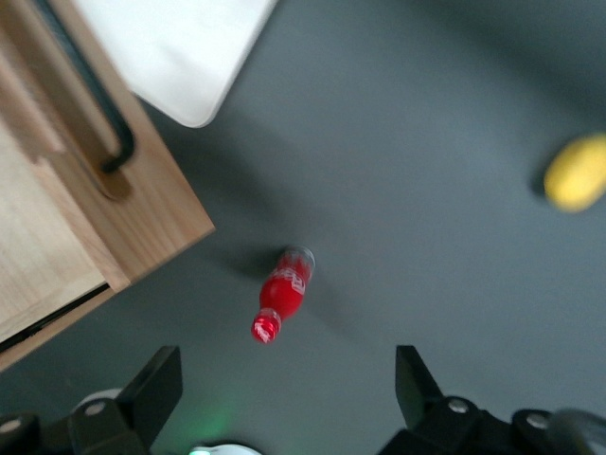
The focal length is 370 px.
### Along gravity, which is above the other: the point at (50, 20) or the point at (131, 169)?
the point at (50, 20)

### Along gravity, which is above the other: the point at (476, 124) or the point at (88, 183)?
the point at (88, 183)

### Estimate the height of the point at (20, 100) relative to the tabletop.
roughly 0.302 m

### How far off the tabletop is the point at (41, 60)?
roughly 0.268 m

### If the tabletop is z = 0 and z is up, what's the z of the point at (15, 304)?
roughly 0.273 m

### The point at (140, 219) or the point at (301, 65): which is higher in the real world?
the point at (140, 219)

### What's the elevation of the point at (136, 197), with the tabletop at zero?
roughly 0.258 m

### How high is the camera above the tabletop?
roughly 0.507 m

